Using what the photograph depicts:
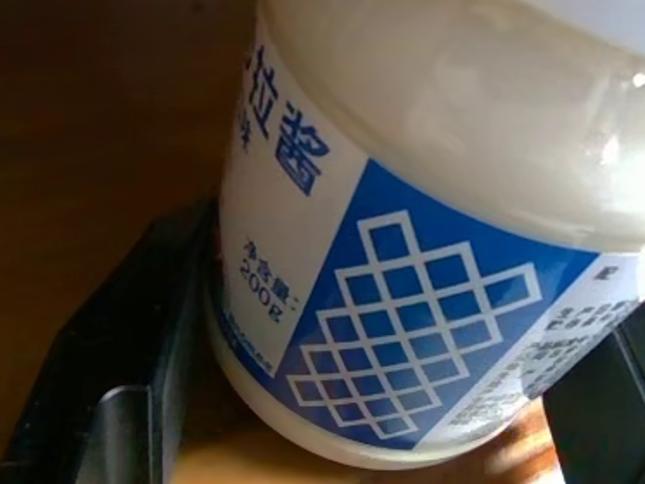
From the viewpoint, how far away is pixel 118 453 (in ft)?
0.242

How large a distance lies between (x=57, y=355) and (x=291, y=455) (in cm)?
4.1

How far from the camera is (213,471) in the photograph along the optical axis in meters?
0.098

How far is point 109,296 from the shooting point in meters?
0.079

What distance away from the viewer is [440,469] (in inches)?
4.14

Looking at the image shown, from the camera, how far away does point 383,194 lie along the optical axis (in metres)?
0.059

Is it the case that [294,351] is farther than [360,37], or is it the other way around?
[294,351]

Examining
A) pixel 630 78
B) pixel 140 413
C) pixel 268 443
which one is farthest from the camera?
pixel 268 443

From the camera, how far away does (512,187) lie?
0.177ft

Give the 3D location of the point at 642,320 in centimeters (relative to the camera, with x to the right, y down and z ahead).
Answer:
(3.9, 1.0, 8.4)

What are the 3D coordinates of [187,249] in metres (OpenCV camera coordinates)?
(-0.017, 0.001, 0.087)

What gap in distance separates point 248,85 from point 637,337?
54mm

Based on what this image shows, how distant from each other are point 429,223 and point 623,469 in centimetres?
4.3

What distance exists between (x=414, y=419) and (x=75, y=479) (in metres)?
0.037

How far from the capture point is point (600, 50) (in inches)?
1.99

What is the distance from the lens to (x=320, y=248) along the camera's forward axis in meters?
0.066

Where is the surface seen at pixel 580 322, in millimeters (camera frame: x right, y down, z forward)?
(25, 8, 67)

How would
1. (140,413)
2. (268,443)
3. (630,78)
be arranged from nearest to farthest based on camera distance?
(630,78) < (140,413) < (268,443)

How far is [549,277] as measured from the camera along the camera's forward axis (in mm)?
61

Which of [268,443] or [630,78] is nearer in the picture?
[630,78]

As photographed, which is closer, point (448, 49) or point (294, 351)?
point (448, 49)
